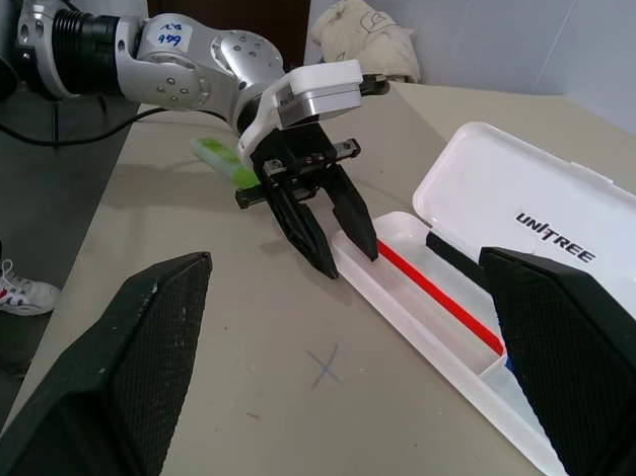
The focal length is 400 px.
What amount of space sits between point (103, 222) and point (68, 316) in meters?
0.095

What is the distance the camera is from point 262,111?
0.816ft

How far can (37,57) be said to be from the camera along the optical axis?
0.260 m

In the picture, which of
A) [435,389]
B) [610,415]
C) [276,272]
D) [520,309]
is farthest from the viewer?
[276,272]

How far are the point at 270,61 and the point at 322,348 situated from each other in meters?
0.207

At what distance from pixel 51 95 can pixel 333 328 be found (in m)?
0.257

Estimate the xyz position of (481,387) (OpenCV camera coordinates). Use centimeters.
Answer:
(8.9, 8.1, 21.8)

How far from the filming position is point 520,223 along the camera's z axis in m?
0.289

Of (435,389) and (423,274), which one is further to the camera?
(423,274)

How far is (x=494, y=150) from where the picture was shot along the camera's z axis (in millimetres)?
306

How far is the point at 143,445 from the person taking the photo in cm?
6.3

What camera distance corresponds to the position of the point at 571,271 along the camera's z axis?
76 mm

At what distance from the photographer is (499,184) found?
30.1 cm

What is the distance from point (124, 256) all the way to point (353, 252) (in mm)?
165

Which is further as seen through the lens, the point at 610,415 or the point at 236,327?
the point at 236,327

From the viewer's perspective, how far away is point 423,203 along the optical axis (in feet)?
1.125

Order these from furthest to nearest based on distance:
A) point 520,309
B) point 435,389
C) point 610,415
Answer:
1. point 435,389
2. point 520,309
3. point 610,415

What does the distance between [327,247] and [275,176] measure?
5.7cm

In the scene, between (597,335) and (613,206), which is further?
(613,206)

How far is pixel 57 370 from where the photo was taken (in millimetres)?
57

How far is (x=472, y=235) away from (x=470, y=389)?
0.424 feet

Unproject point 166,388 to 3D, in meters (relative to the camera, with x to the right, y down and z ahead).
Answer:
(-0.027, 0.027, 0.072)

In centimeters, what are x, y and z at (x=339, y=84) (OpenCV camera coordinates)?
(1.2, -8.5, 22.1)
